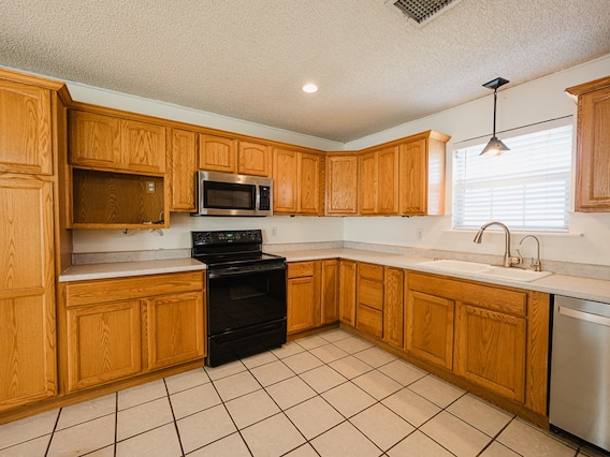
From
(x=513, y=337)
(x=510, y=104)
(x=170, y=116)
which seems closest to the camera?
(x=513, y=337)

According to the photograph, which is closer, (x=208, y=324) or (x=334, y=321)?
(x=208, y=324)

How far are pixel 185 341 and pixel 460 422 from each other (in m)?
2.18

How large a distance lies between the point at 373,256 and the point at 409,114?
1.65 metres

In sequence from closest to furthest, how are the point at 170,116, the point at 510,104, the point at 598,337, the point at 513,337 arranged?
the point at 598,337 < the point at 513,337 < the point at 510,104 < the point at 170,116

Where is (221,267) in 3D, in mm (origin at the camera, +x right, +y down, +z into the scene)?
(-754, 359, 2611)

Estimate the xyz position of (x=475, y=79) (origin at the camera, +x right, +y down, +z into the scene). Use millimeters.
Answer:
(1425, -1240, 2323)

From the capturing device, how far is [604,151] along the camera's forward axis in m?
1.73

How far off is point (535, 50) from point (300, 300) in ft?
9.47

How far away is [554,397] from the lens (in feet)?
5.60

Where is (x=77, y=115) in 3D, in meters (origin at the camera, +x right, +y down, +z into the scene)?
(-1.81, -0.90, 2.32)

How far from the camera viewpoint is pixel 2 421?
1.90m

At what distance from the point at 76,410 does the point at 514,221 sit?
3.74 metres

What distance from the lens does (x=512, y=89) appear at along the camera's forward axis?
2.44 m

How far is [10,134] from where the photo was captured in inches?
73.4

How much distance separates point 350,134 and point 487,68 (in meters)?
1.93

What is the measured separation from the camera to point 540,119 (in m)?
2.28

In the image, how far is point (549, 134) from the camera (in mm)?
2263

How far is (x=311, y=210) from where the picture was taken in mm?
3657

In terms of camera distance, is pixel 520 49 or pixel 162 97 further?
pixel 162 97

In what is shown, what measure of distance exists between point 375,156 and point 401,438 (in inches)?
109

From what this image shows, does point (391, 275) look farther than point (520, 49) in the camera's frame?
Yes

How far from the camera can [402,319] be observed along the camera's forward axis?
106 inches
